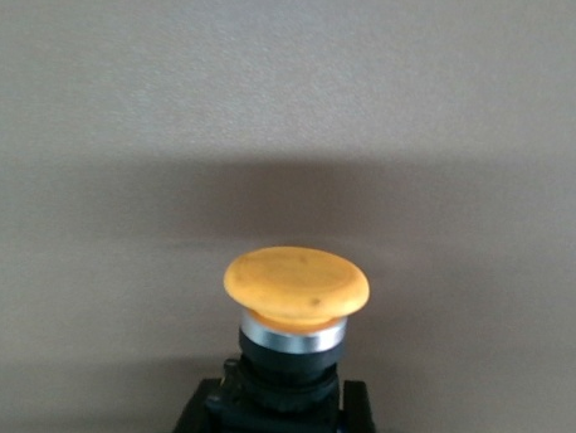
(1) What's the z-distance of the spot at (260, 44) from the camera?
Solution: 16.3 centimeters
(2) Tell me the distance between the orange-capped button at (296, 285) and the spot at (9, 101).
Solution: 11.6 centimeters
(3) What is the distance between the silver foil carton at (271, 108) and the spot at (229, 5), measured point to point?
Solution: no silver foil carton visible
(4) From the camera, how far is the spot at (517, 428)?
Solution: 18.2 centimeters
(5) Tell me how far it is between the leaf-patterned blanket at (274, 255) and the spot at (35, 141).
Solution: no leaf-patterned blanket in this image
